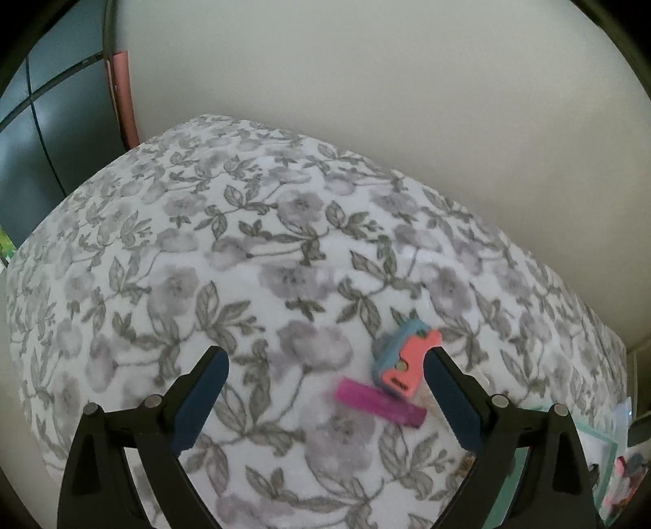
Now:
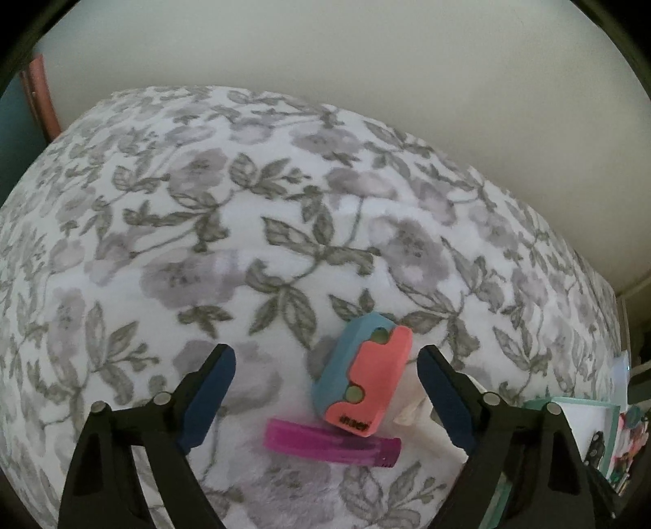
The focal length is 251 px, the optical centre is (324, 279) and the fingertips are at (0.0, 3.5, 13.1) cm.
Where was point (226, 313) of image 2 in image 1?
[321, 307]
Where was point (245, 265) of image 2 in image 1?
[338, 279]
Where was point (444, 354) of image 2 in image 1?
[457, 360]
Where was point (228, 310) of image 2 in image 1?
[322, 305]
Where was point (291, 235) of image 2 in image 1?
[369, 266]
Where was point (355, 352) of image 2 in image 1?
[405, 341]
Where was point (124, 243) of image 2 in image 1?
[240, 245]
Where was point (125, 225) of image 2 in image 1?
[241, 233]
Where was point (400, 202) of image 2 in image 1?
[443, 254]
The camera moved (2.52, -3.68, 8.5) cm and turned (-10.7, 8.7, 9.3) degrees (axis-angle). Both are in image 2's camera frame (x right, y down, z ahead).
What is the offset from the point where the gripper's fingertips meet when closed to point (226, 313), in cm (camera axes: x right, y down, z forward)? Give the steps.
In image 1: (321, 307)
Lens distortion: too large to triangulate
Depth by eye ≈ 15.2 cm
Right of the camera ≈ -6.3 cm
Down from the camera ≈ 2.2 cm
From the fingertips = (right, down, depth) − fingertips = (-6.3, 2.2, 15.2) − (0.0, 3.5, 13.1) = (-6.3, -1.3, 2.1) cm
Is that point where the fingertips would close? no
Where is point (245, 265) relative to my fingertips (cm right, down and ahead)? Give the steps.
In image 1: (338, 279)
Lens distortion: small
With the camera's turn undone = (338, 279) rotated by (10.7, -8.7, -9.3) degrees = (296, 232)
Shift in x = 296 − 245 = 51 px
Pixels from centre = 296 − 324 = -28 px
Depth = (focal length × move right − pixels from centre × move ahead) ÷ shift = (251 × 2.52 − (-28) × 8.5) ÷ 51 = (632.52 − (-238)) ÷ 51 = 870.52 ÷ 51 = 17.1 cm
Right of the camera ≈ -5.6 cm
Down from the camera ≈ -1.0 cm
From the fingertips = (right, down, depth) − fingertips = (-5.6, -1.0, 17.1) − (0.0, 3.5, 13.1) = (-5.6, -4.5, 4.0) cm
Is that point where the fingertips would close? no
